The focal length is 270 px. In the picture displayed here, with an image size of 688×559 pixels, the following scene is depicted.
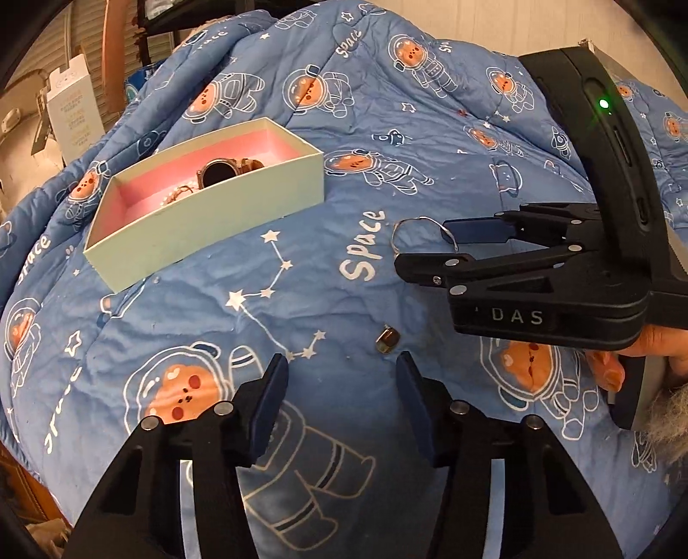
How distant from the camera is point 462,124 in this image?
0.35m

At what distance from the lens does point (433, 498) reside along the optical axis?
0.271 feet

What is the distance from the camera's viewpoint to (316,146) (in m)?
0.29

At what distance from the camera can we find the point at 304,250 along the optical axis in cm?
17.7

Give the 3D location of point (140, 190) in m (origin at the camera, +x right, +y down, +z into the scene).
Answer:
(-0.238, -0.116, 0.224)

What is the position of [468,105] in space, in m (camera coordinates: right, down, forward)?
(0.224, -0.330, 0.346)

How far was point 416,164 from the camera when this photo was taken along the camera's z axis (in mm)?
267

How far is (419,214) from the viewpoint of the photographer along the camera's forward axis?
0.21 m

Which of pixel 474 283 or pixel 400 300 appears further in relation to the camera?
pixel 400 300

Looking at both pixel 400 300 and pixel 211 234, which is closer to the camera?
pixel 400 300

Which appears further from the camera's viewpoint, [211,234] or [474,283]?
[211,234]

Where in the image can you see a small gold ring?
(386, 338)

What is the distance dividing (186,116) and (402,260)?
0.34 meters

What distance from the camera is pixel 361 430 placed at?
0.11 metres

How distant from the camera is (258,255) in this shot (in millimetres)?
173

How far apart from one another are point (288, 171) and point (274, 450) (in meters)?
0.18

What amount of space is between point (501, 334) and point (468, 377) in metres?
0.05

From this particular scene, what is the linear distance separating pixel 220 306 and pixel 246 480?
0.326ft
